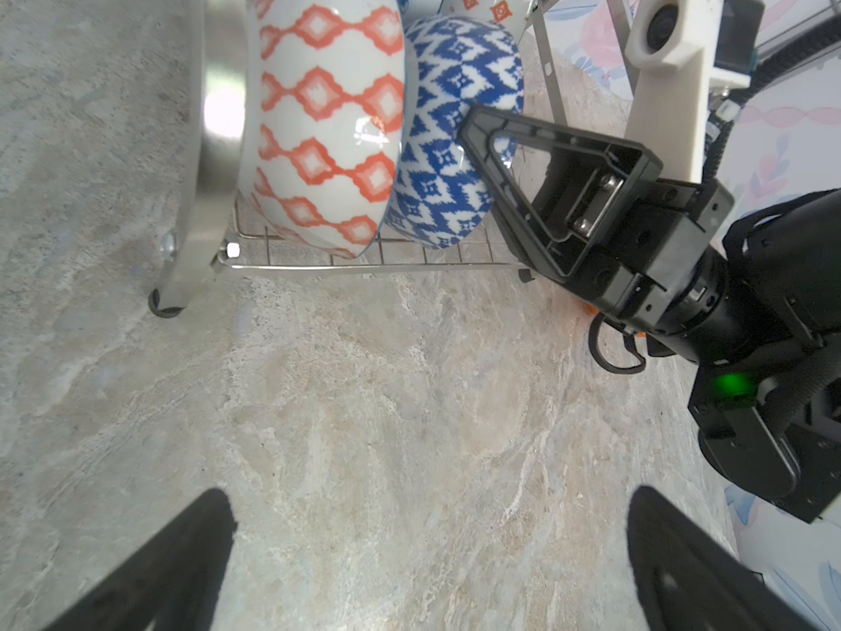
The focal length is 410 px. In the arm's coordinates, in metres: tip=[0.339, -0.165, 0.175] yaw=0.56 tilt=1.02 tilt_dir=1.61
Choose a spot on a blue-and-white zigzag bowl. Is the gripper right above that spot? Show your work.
Blue-and-white zigzag bowl: at (450, 143)
Spot straight below the gripper: (235, 468)
Offset right in the picture ≈ 0.033 m
Offset up in the picture ≈ 0.124 m
Picture right, in the arm's axes = (cos(yaw), sin(yaw)) = (cos(0.56), sin(0.56)) = (0.847, 0.531)
Picture up, in the arm's axes = (-sin(yaw), cos(yaw)) = (-0.531, 0.847)
Move = offset right * picture right + offset up * picture up = 0.033 * (0.847, 0.531) + 0.124 * (-0.531, 0.847) = (-0.038, 0.123) m
New position = tip + move = (0.339, -0.165) + (-0.038, 0.123) = (0.301, -0.042) m
Distance to move = sqrt((-0.038)^2 + 0.123^2) = 0.129 m
Lined up (within 0.02 m)? 0.129 >= 0.02, so no
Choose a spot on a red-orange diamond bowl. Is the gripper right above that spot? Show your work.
Red-orange diamond bowl: at (323, 107)
Spot straight below the gripper: (235, 468)
Offset right in the picture ≈ -0.027 m, after correcting for the viewing angle (in raw pixels, the point is right of the landing spot)
Offset up in the picture ≈ 0.108 m
Picture right, in the arm's axes = (cos(yaw), sin(yaw)) = (cos(0.56), sin(0.56)) = (0.847, 0.531)
Picture up, in the arm's axes = (-sin(yaw), cos(yaw)) = (-0.531, 0.847)
Move = offset right * picture right + offset up * picture up = -0.027 * (0.847, 0.531) + 0.108 * (-0.531, 0.847) = (-0.080, 0.077) m
New position = tip + move = (0.339, -0.165) + (-0.080, 0.077) = (0.259, -0.088) m
Distance to move = sqrt((-0.080)^2 + 0.077^2) = 0.111 m
Lined up (within 0.02 m)? 0.111 >= 0.02, so no
